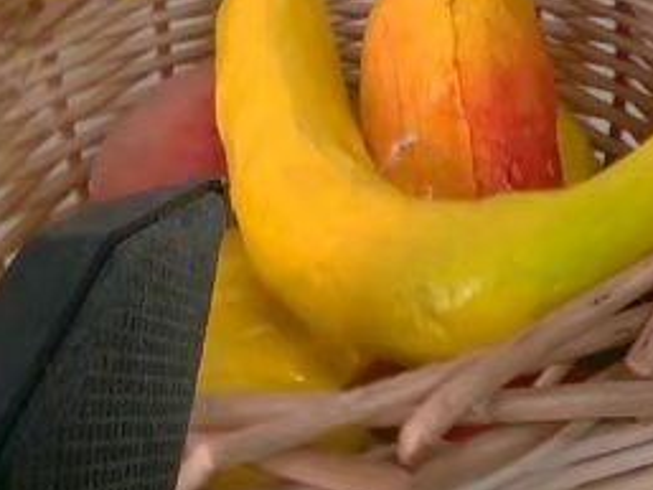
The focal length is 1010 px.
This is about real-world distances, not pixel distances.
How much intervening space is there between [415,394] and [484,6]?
120 mm

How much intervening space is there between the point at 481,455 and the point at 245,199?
90mm

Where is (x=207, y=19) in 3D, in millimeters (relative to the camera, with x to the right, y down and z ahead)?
(-33, -63, 280)

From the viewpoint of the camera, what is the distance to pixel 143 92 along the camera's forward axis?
0.921ft

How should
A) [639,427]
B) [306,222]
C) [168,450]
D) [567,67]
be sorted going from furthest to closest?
1. [567,67]
2. [306,222]
3. [639,427]
4. [168,450]

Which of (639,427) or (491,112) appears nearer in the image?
(639,427)

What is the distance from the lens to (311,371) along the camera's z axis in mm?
182

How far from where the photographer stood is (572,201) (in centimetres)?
15.3

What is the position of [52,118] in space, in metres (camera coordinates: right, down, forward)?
(-0.070, -0.033, 0.268)

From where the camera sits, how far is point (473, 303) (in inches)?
5.96

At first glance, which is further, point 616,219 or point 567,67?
point 567,67

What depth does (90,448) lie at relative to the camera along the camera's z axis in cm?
7.5

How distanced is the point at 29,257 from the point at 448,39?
155 millimetres

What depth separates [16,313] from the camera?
0.074 metres

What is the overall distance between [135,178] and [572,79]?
115 millimetres

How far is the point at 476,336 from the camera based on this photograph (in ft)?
0.497

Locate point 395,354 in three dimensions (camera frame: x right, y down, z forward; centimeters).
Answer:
(1.1, 1.8, 16.6)

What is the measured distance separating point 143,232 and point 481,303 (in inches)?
2.98

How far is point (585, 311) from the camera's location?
5.37 inches

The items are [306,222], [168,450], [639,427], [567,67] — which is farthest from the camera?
[567,67]

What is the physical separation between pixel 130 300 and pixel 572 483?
8.3cm

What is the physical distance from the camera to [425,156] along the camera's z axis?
0.213m

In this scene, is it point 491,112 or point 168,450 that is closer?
point 168,450
